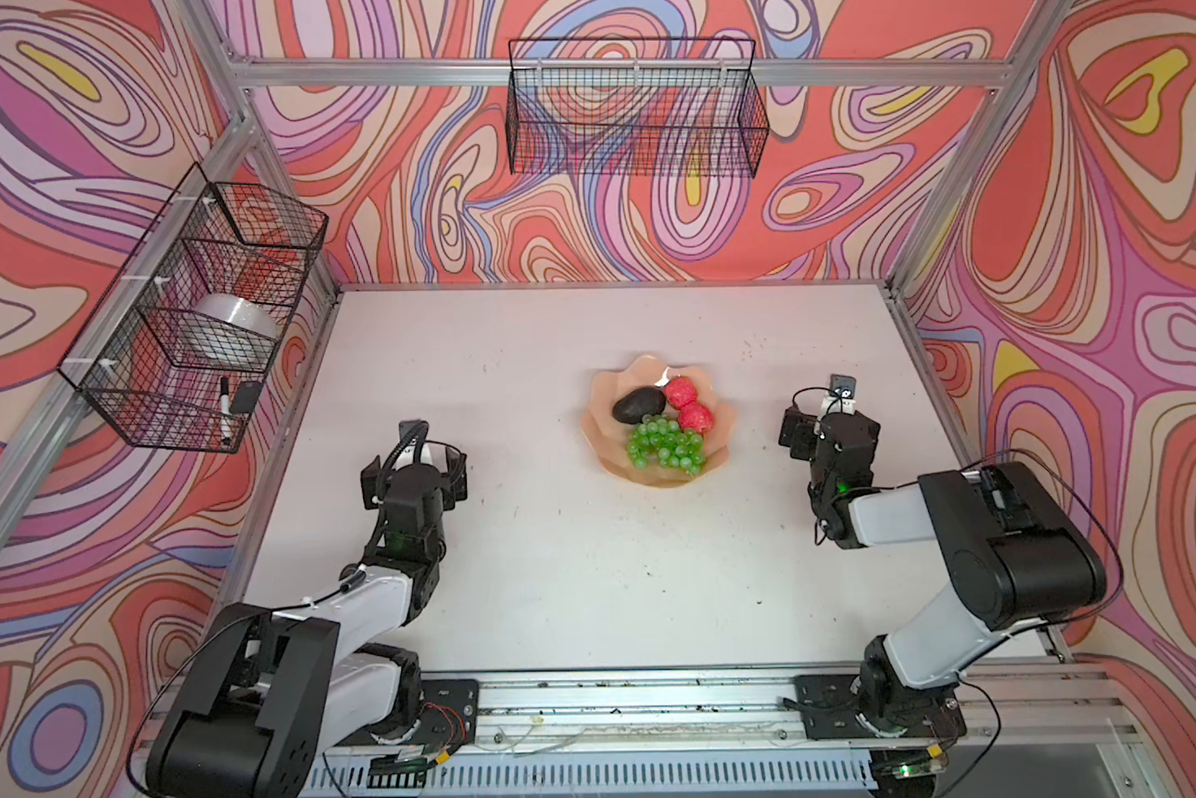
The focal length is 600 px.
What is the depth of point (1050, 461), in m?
0.867
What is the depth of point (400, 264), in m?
1.230
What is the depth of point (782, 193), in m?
1.133
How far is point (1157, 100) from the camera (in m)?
0.706
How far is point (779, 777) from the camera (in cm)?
71.3
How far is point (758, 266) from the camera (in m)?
1.256
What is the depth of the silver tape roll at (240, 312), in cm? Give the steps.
Edges: (199, 298), (280, 325)
Actual size ≈ 10.6 cm
Size in pixels = sqrt((280 - 199)^2 + (325 - 298)^2) = 85 px
Depth = focal length * actual size / size in pixels = 600 * 10.6 / 85 = 74.8 cm
